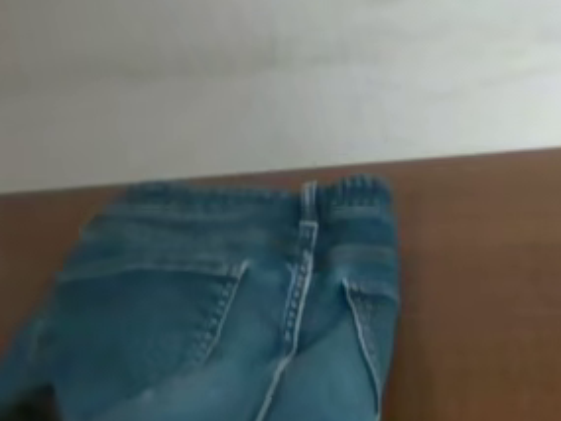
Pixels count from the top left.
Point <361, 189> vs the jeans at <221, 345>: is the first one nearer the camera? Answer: No.
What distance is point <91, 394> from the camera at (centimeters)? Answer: Approximately 38.1 cm.
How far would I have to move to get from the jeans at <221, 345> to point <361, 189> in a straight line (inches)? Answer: Approximately 7.1 in.
